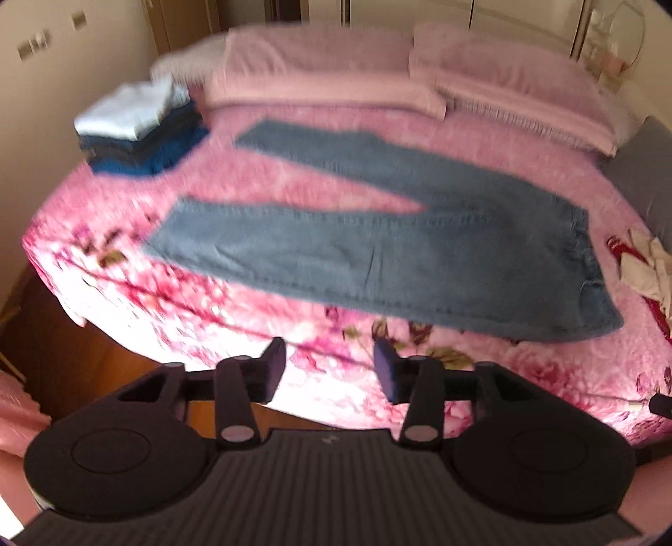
Question: which one closer to camera, the spot at (231, 295) or the spot at (176, 144)?
Answer: the spot at (231, 295)

Question: which one closer to camera, the spot at (79, 122) or the spot at (531, 306)?
Answer: the spot at (531, 306)

Question: which one closer to camera, the spot at (337, 303) or the spot at (417, 522)?
Answer: the spot at (417, 522)

Question: How far away from the viewer does the spot at (295, 253) sit?
Answer: 0.531 meters

Question: Quick check: how far is the spot at (417, 522) from the spot at (79, 122)?
Answer: 0.949 meters

